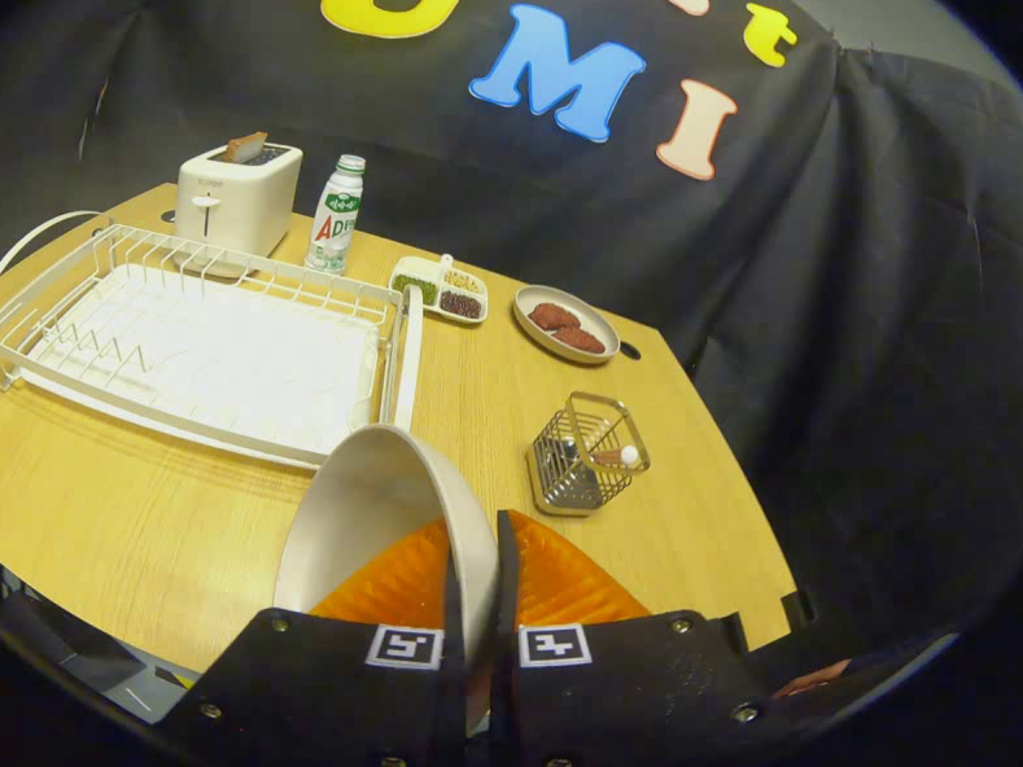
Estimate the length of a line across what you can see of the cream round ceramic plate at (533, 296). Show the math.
Real size ≈ 19.2 cm
Opposite edges: (513, 299), (616, 351)
Size in pixels = √((616 − 513)² + (351 − 299)²) = 115 px
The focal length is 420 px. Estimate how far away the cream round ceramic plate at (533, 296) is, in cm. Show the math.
Distance from the camera = focal length × real size ÷ size in pixels = 420 × 19.2 ÷ 115 = 70.1 cm
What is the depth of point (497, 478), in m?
0.38
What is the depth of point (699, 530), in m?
0.39
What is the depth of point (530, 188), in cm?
83.9
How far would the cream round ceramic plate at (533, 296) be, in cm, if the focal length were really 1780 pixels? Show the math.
Distance from the camera = focal length × real size ÷ size in pixels = 1780 × 19.2 ÷ 115 = 297.2 cm
